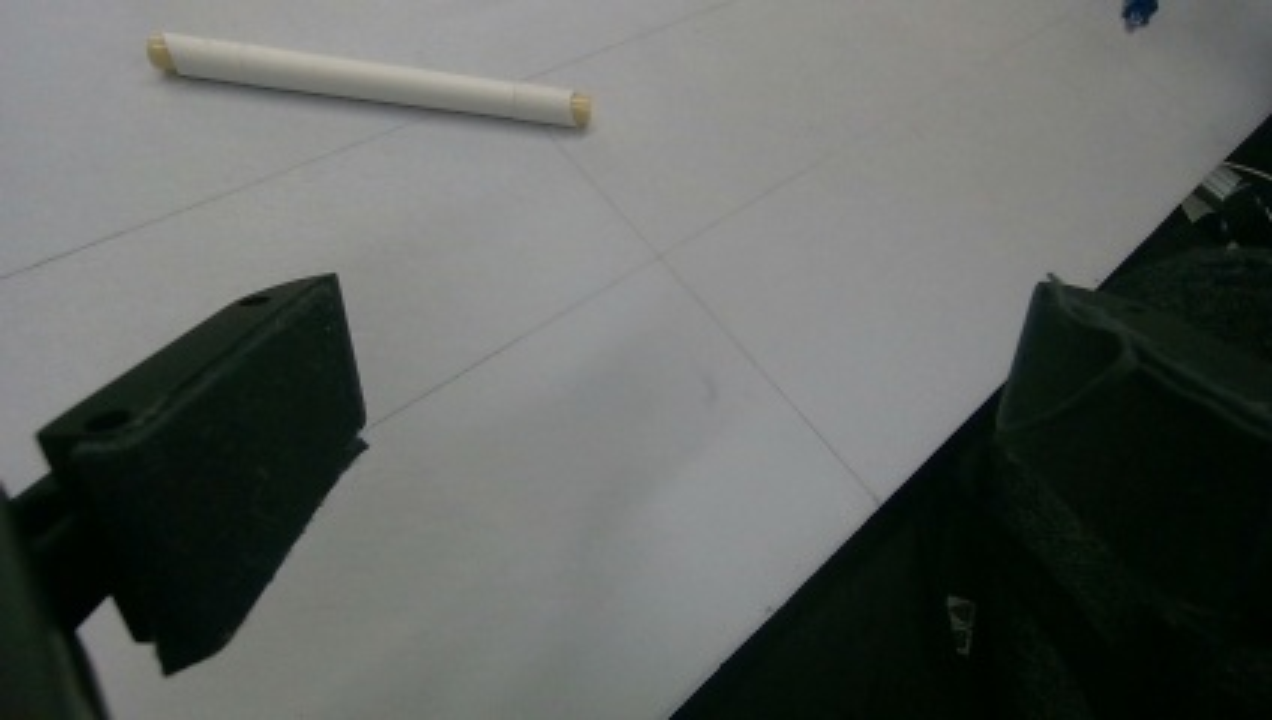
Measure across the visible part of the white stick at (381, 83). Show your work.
Real size ≈ 14.6 cm
Edges: (147, 50), (589, 113)
Apparent size = √((589 − 147)² + (113 − 50)²) = 446 px
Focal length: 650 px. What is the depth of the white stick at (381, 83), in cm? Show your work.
Distance from the camera = focal length × real size ÷ apparent size = 650 × 14.6 ÷ 446 = 21.3 cm
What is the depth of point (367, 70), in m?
0.224
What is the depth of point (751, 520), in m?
0.189
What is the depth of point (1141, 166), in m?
0.307
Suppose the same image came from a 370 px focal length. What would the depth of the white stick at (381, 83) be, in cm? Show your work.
Distance from the camera = focal length × real size ÷ apparent size = 370 × 14.6 ÷ 446 = 12.1 cm
